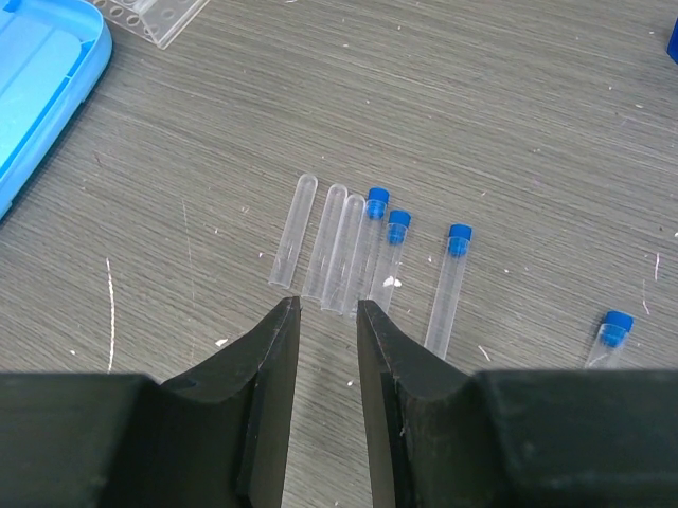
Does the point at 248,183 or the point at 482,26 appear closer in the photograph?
the point at 248,183

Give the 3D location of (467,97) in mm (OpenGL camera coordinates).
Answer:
(92, 111, -285)

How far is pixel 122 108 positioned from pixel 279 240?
165 millimetres

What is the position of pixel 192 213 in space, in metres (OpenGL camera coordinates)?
(-0.093, 0.030, -0.274)

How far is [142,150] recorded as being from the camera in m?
0.293

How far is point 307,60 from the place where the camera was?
306mm

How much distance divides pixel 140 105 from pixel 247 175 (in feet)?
0.349

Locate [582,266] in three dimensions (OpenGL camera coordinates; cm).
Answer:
(14.6, -0.4, -24.2)

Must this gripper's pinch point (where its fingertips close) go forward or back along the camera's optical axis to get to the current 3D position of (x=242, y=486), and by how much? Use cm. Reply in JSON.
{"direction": "back", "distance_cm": 8.0}

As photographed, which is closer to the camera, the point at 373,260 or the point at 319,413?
the point at 319,413

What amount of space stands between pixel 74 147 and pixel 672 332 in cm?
40.0

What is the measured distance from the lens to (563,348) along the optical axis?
0.749 ft

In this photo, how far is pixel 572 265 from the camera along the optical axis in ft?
0.795

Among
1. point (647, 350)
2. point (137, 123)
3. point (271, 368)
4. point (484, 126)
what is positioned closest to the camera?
point (271, 368)

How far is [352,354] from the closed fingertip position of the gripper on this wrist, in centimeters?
9.6

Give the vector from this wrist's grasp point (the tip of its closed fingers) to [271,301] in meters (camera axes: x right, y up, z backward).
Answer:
(-0.035, -0.008, -0.102)

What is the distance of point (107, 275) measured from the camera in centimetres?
26.5

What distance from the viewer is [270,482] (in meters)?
0.085

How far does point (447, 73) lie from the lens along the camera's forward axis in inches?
11.52

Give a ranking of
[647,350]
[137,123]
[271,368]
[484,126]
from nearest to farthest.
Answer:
[271,368] < [647,350] < [484,126] < [137,123]

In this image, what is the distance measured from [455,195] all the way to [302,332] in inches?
5.03

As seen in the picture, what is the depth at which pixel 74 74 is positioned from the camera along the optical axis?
29.4 cm

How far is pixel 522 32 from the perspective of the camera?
0.298 meters

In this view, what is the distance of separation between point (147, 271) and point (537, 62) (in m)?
0.300

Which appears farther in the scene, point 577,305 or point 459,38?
point 459,38

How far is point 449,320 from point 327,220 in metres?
0.094

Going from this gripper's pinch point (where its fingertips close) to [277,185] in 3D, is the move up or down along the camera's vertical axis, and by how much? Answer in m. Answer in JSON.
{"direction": "up", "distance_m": 0.066}
